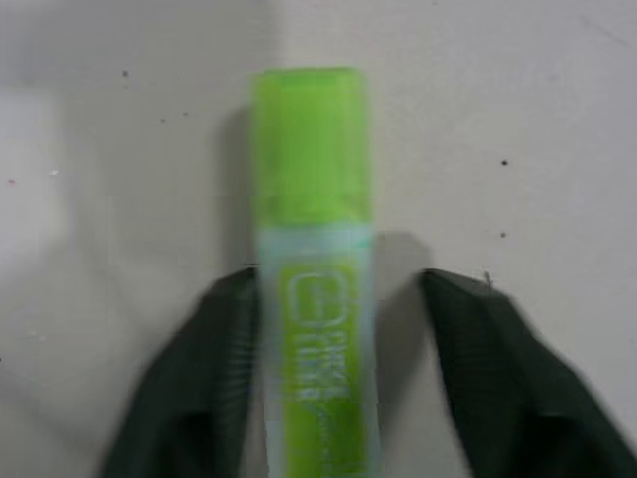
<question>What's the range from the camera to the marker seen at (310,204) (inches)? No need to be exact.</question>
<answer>Approximately 3 inches.</answer>
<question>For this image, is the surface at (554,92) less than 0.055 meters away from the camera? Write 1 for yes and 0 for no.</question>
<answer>0</answer>
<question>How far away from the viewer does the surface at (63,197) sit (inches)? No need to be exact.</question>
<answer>About 4 inches from the camera.</answer>
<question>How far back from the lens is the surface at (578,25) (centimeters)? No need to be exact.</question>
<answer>It's roughly 10 centimeters from the lens.</answer>
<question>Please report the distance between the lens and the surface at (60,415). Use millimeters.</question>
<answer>99 millimeters from the camera.</answer>
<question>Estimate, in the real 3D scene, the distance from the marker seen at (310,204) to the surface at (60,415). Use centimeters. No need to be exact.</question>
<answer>It comes to 8 centimeters.</answer>
